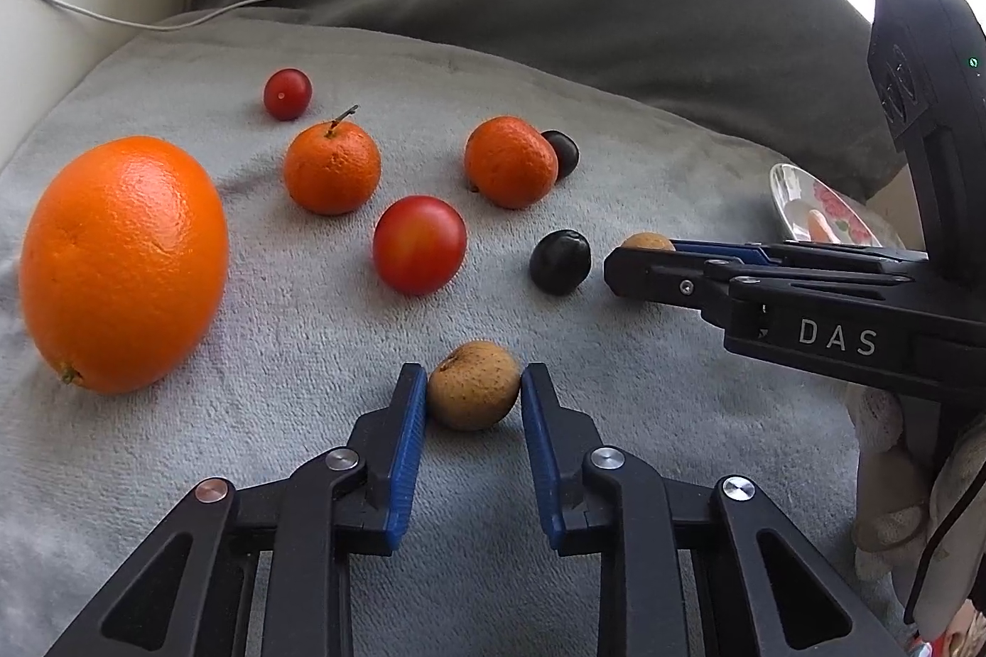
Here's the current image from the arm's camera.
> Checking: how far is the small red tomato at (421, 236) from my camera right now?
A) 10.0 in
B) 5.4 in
B
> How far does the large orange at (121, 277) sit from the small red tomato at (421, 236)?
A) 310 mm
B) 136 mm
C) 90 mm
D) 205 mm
C
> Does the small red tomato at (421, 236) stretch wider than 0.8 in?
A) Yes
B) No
A
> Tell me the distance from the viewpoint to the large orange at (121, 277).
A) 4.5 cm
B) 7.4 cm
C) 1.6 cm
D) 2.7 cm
B
